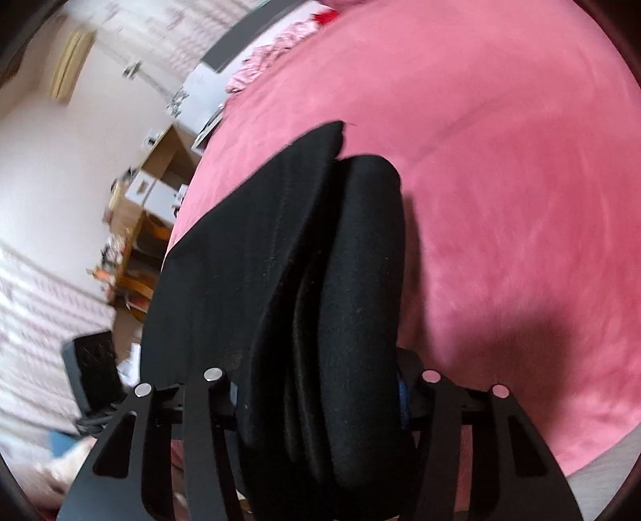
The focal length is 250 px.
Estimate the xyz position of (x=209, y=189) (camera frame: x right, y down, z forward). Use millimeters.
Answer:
(-250, -175, 490)

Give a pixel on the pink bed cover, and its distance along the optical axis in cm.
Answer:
(500, 180), 12.1 cm

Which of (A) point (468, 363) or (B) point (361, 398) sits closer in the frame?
(B) point (361, 398)

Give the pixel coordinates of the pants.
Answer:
[304,280]

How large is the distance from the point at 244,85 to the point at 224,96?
0.450m

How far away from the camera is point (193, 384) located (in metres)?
0.071

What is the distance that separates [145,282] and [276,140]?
3.988ft

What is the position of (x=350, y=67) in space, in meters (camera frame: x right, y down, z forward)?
(0.052, -0.357, 0.328)

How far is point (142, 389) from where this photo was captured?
0.209 ft

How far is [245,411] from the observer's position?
0.075 meters

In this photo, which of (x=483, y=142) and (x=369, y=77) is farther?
(x=369, y=77)

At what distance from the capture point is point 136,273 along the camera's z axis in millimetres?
1151

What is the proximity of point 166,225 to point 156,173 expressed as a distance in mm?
548

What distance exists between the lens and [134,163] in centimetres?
168.5

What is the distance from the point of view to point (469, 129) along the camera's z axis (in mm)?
148

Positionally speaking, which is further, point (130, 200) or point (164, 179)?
point (164, 179)

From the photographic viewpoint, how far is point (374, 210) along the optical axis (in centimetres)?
11.7

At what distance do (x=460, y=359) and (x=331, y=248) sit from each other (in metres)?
0.088

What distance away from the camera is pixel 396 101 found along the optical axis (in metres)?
0.216
